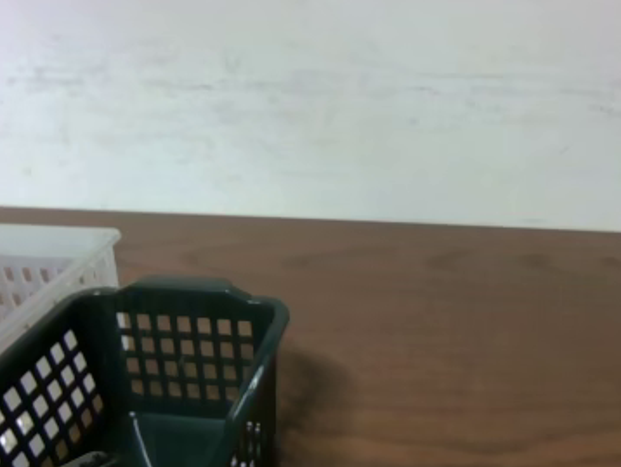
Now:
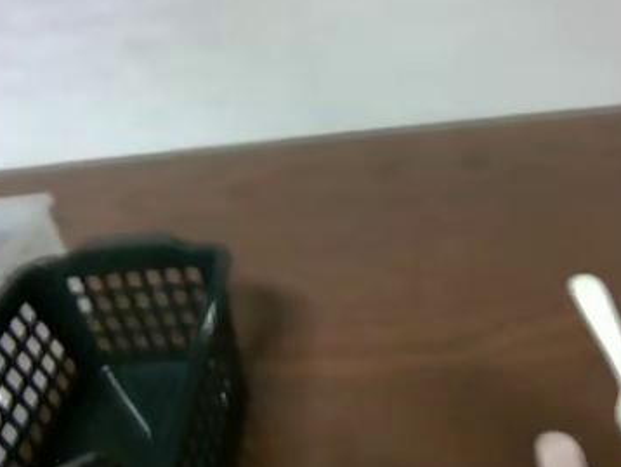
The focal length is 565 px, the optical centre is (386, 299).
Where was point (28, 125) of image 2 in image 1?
[108, 171]
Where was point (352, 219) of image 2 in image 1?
[407, 303]
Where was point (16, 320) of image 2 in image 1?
[57, 345]
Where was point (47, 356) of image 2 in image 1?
[78, 389]
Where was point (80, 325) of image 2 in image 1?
[118, 363]
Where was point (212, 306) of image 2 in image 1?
[263, 363]
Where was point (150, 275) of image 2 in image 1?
[200, 322]
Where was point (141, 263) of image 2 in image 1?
[195, 308]
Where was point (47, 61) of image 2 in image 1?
[141, 115]
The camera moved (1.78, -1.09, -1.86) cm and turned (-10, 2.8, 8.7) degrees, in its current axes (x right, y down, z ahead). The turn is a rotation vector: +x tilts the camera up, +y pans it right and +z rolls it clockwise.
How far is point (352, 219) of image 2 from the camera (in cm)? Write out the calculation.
Match in image 1: (407, 303)
Lens distortion: small
Without the rotation = (407, 303) rotated by (10, -2.8, -8.7) degrees = (372, 203)
Parallax in x = 372 - 352 = 20 px
Pixels from centre = 372 - 386 = -14 px
Depth = (focal length * move right - pixels from centre * move ahead) / parallax = (565 * 1.78 - (-14) * (-1.86)) / 20 = (1005.7 - 26.04) / 20 = 979.66 / 20 = 49.0 cm
